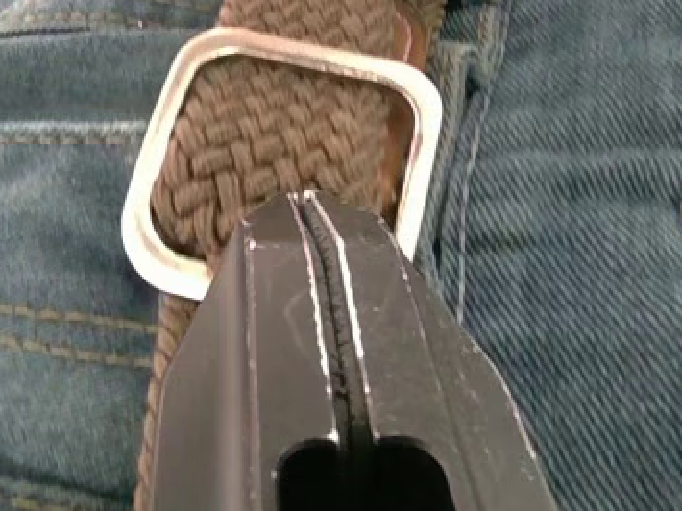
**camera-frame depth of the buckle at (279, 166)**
0.100 meters

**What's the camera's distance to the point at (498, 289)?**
0.108 meters

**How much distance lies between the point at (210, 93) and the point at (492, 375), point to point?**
0.058 meters

